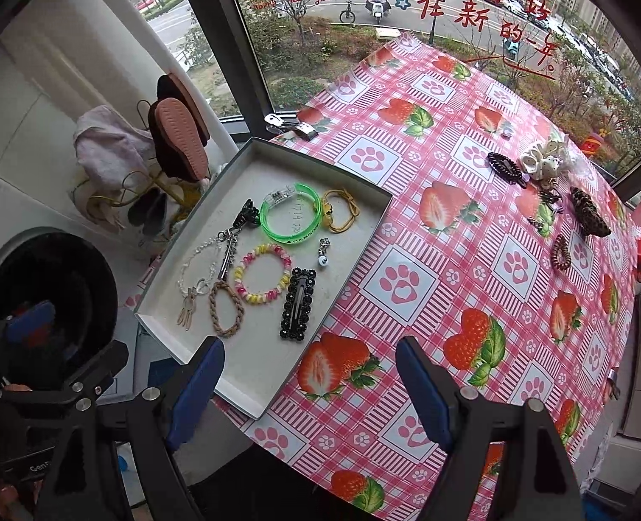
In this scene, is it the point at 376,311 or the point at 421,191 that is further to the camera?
the point at 421,191

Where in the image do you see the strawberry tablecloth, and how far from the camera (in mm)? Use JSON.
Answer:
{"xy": [464, 253], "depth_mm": 294}

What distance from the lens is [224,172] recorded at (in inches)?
12.57

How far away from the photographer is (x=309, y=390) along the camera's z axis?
26.8 cm

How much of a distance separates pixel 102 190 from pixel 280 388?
0.588 metres

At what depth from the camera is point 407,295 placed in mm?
287

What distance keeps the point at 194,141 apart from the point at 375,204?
0.447 m

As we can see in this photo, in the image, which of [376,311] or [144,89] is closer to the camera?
[376,311]

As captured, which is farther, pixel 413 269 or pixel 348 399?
pixel 413 269

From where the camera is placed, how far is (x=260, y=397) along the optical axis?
265 millimetres

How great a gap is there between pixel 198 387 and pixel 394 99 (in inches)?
18.57

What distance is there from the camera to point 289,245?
0.310 meters

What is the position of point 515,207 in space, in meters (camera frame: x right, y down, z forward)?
(0.292, -0.083, 0.306)

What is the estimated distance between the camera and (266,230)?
0.304m

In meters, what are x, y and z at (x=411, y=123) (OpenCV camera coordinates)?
(0.146, -0.219, 0.357)

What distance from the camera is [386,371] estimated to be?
266mm

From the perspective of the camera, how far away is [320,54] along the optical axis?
1661mm

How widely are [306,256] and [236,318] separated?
0.110m
